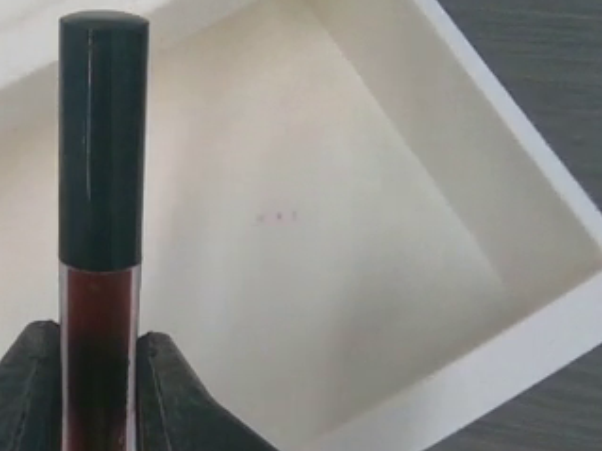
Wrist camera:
Input: Which has the lower depth value, the spot at (212, 321) or the spot at (480, 46)?
Output: the spot at (212, 321)
Input: Ranking the spot at (36, 6) and the spot at (331, 329) by distance from the camera, which comes out farther?
Output: the spot at (331, 329)
Input: Tell me how far into the scene the spot at (229, 234) sits, measured from the camera. In metres, please. A rough figure will do.
Output: 0.28 m
Input: From this vantage point, how far off is the spot at (197, 276)? In metres, please. A rough figure will do.
Output: 0.28 m
Input: please estimate depth for the spot at (306, 221)
In metres, please. A rough figure will do.
Output: 0.28 m
Input: How far from the spot at (229, 234) is the spot at (197, 276)? In metres, please. A rough figure will do.
Output: 0.02 m
